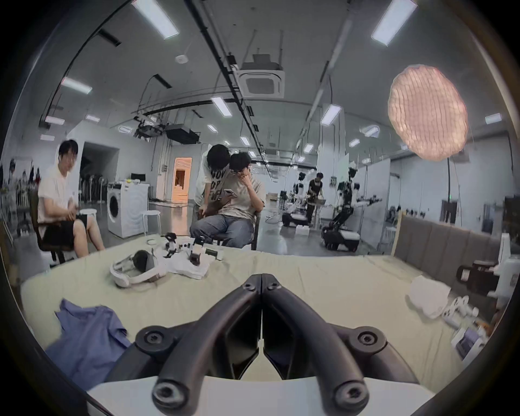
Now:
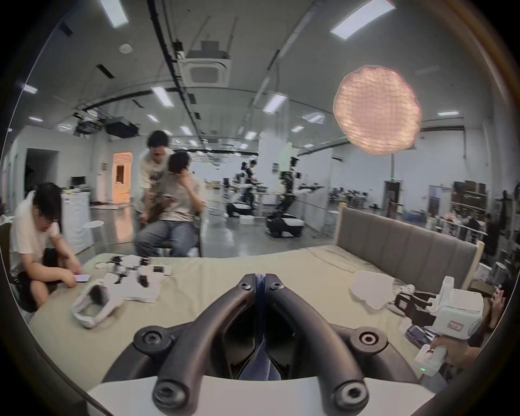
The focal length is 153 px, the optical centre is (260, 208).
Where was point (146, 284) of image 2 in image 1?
[196, 263]
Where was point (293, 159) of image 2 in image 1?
[351, 170]
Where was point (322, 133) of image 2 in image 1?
[379, 148]
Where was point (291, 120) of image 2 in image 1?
[347, 133]
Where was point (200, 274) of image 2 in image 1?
[253, 264]
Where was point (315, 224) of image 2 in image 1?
[372, 240]
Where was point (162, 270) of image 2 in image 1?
[214, 253]
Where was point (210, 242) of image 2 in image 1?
[264, 246]
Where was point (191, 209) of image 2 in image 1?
[250, 207]
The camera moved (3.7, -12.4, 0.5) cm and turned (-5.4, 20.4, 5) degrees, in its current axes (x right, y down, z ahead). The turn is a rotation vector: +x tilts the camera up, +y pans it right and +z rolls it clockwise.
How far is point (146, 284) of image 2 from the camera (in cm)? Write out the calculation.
Same point in image 1: (196, 263)
Lens distortion: too large to triangulate
Depth by eye ≈ 54.6 cm
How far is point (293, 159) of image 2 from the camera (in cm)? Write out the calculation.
Same point in image 1: (351, 170)
Lens distortion: too large to triangulate
Depth by eye ≈ 279.1 cm
